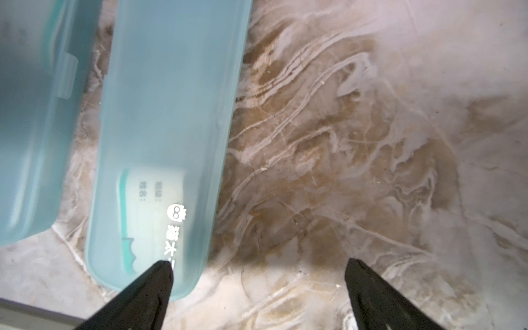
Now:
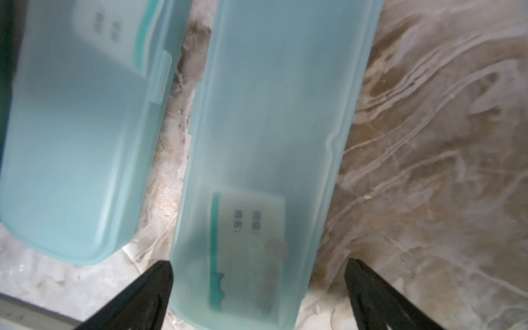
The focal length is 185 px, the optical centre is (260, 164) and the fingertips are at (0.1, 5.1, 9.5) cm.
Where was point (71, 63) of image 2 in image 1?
out of view
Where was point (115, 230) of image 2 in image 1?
[30, 211]
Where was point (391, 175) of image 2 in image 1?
[281, 149]
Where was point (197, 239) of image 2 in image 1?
[109, 211]
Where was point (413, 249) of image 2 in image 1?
[303, 211]
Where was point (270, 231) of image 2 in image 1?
[170, 198]
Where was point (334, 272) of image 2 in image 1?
[241, 235]
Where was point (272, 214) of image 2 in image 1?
[171, 183]
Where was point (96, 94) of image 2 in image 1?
[8, 91]
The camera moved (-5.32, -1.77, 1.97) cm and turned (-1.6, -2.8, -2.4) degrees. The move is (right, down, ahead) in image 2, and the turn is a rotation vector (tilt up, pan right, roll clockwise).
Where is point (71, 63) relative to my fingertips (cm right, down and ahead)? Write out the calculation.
In image 1: out of view, so can't triangulate
Depth by eye ≈ 9.6 cm
Right of the camera ≈ -9.8 cm
Down from the camera ≈ -4.9 cm
Offset = (right, down, depth) - fingertips = (-9.8, -4.9, 9.6) - (0.1, 5.1, 9.5) = (-9.9, -10.0, 0.1) cm
Between the fingers? no
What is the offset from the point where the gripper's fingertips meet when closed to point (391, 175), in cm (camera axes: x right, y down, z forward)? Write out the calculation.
In image 1: (281, 149)
Lens distortion: small
Corrected for the turn = (281, 149) rotated by (1.6, 2.8, 2.4) degrees = (291, 145)
Disparity in x = 291 - 391 = -100 px
Pixels from centre = 291 - 260 = 31 px
Depth = (focal length × move right - pixels from centre × move ahead) / disparity = (185 × (-5.32) - 31 × 1.97) / (-100) = (-984.2 - 61.07) / (-100) = -1045.27 / (-100) = 10.5 cm
Right of the camera = (x - centre x) × depth / focal length = (391 - 260) × 10.5 / 185 = 7.4 cm
Down from the camera = (y - centre y) × depth / focal length = (175 - 164) × 10.5 / 185 = 0.6 cm
Offset = (right, down, depth) - fingertips = (7.4, 0.6, 10.5) - (0.1, 5.1, 9.5) = (7.3, -4.5, 1.0) cm
Between the fingers? no
